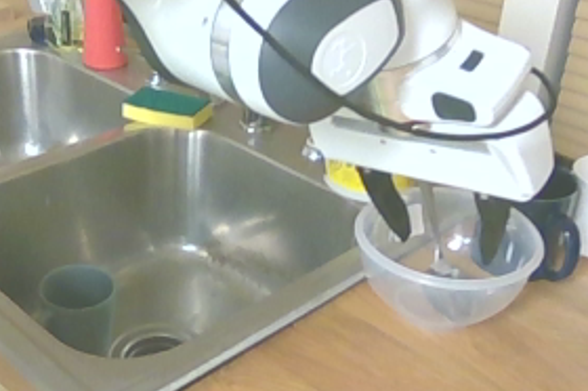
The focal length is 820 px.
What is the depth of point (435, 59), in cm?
55.1
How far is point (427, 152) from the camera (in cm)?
62.2
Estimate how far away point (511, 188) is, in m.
0.592
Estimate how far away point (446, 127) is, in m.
0.574
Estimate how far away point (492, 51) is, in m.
0.557
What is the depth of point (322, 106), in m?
0.498
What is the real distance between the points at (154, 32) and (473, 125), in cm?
22.4
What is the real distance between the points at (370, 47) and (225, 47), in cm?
8.7
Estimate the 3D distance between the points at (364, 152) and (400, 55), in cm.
13.4
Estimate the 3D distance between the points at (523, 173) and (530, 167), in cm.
0.6
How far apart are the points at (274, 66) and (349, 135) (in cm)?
20.6
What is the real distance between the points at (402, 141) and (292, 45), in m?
0.192
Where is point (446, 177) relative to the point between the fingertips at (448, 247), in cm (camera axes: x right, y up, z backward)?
-2.9, 4.8, 9.6
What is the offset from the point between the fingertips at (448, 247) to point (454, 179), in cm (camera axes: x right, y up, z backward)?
-2.4, 4.6, 10.0
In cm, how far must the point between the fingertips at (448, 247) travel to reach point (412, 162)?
11.5
